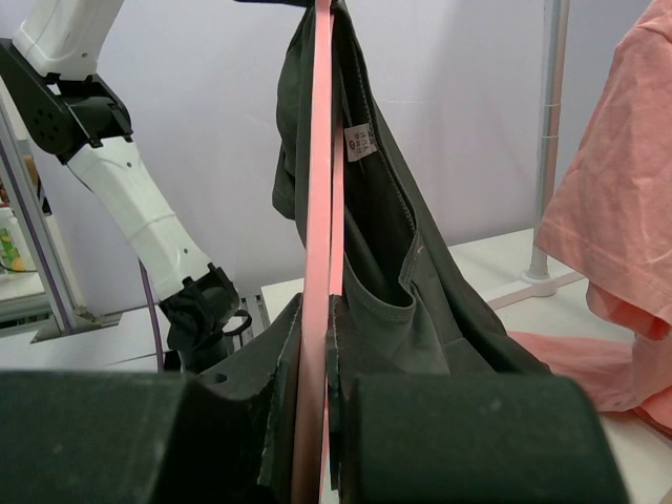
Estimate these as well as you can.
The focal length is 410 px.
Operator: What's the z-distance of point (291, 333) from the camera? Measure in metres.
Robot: 0.108
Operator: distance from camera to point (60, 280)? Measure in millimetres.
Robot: 727
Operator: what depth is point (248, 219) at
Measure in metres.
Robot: 0.830
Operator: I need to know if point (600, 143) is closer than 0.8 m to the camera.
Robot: Yes.
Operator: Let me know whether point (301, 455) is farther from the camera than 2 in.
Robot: Yes.
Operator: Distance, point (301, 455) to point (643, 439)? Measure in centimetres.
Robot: 44.0
